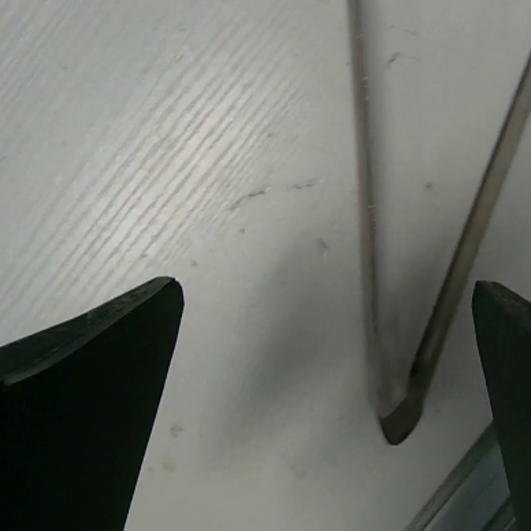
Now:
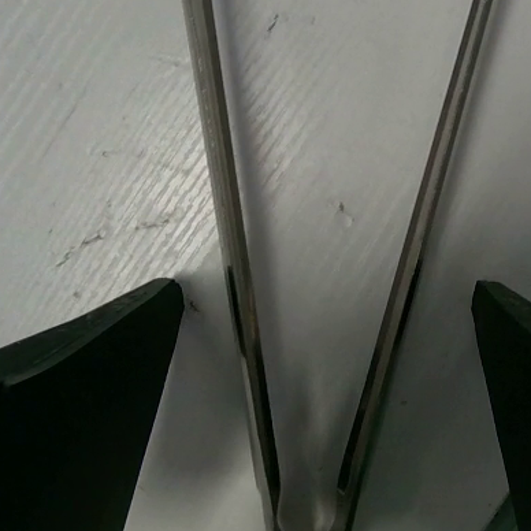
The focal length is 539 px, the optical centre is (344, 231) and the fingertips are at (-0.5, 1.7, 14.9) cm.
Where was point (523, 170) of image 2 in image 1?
out of view
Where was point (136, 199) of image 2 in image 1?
[289, 168]
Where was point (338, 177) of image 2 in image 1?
[428, 166]
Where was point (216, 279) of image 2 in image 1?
[341, 228]
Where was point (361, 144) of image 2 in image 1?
[444, 145]
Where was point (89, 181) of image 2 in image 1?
[258, 153]
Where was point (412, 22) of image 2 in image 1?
[485, 67]
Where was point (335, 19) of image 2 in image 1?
[434, 60]
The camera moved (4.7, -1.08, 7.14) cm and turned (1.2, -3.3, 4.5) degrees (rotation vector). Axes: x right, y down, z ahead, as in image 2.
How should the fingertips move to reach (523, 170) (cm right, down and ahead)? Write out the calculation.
In image 1: out of view, so can't triangulate
Depth by eye ≈ 14.9 cm
Right of the camera = (x - centre x) · depth / focal length = (523 - 344) · 14.9 / 539 = 4.9 cm
Down from the camera = (y - centre y) · depth / focal length = (170 - 231) · 14.9 / 539 = -1.7 cm
From the fingertips = (right, down, depth) - fingertips = (4.9, -1.7, 14.9) - (-0.5, 1.7, 14.9) = (5.4, -3.4, 0.0) cm
Between the fingers? no
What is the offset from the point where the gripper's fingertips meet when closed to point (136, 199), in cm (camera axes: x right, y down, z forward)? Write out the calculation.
In image 1: (289, 168)
Lens distortion: small
Corrected for the turn = (289, 168) rotated by (-1.2, 3.3, -4.5) degrees = (316, 183)
Disparity in x = 316 - 136 = 180 px
Pixels from centre = 316 - 344 = -28 px
Depth = (focal length · move right - pixels from centre · move ahead) / disparity = (539 · 4.7 - (-28) · 7.14) / 180 = (2533.3 - (-199.92)) / 180 = 2733.22 / 180 = 15.2 cm
Right of the camera = (x - centre x) · depth / focal length = (136 - 344) · 15.2 / 539 = -5.9 cm
Down from the camera = (y - centre y) · depth / focal length = (199 - 231) · 15.2 / 539 = -0.9 cm
From the fingertips = (right, down, depth) - fingertips = (-5.9, -0.9, 15.2) - (-0.5, 1.7, 14.9) = (-5.4, -2.6, 0.3) cm
Between the fingers? no
